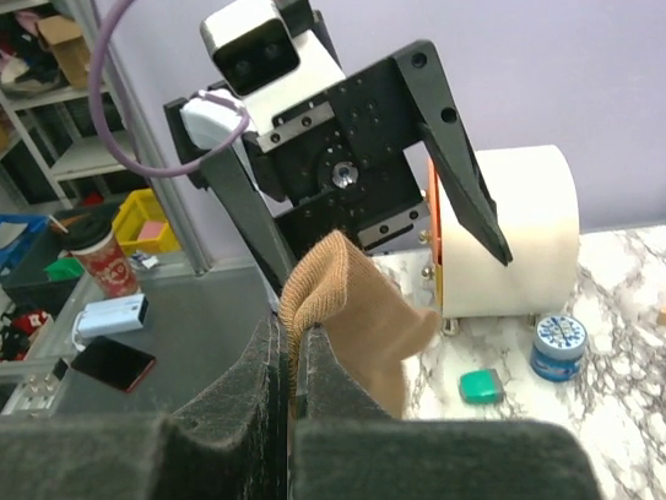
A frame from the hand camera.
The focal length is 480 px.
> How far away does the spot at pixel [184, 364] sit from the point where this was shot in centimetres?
The spot at pixel [184, 364] sits about 80.0 cm away.
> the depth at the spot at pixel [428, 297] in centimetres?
Roughly 83.2 cm from the viewpoint.
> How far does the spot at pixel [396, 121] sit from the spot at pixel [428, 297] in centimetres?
Estimated: 59.5 cm.
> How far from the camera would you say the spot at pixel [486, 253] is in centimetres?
61.8 cm from the camera.
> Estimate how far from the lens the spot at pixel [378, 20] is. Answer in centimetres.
71.5 cm or so.
